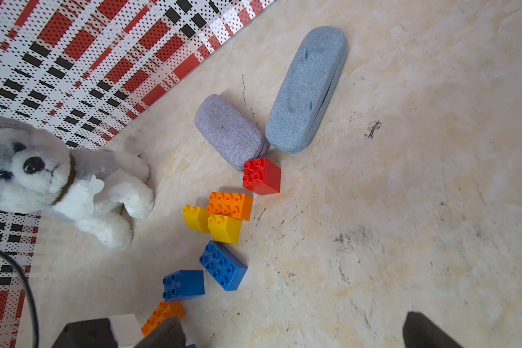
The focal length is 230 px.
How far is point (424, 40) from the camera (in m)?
0.268
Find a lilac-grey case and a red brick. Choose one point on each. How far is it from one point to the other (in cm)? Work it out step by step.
Lilac-grey case: at (231, 132), depth ≈ 32.4 cm
Red brick: at (262, 176), depth ≈ 28.0 cm
Gap across the image ≈ 7.9 cm
Depth gap = 32.4 - 28.0 = 4.4 cm
Straight-line distance = sqrt(gap across the image^2 + depth gap^2) = sqrt(7.9^2 + 4.4^2) = 9.0 cm
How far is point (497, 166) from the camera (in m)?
0.207
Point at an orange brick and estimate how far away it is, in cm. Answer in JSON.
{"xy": [229, 206], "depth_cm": 31.6}
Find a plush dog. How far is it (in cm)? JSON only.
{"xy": [48, 178], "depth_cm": 29.7}
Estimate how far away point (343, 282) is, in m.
0.243
